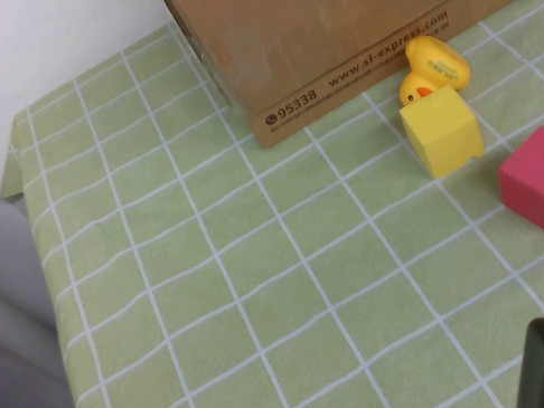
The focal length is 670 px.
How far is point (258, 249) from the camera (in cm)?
45.2
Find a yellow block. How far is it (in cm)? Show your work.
Pixel: (441, 125)
Edges: (426, 97), (460, 166)
Apparent size = √((460 − 426)² + (166 − 97)²) = 77 px
Physical size ≈ 5.0 cm
Depth = focal length × physical size ÷ apparent size = 670 × 5.0 ÷ 77 = 43.5 cm
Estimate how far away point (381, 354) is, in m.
0.39
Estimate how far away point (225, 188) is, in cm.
49.2
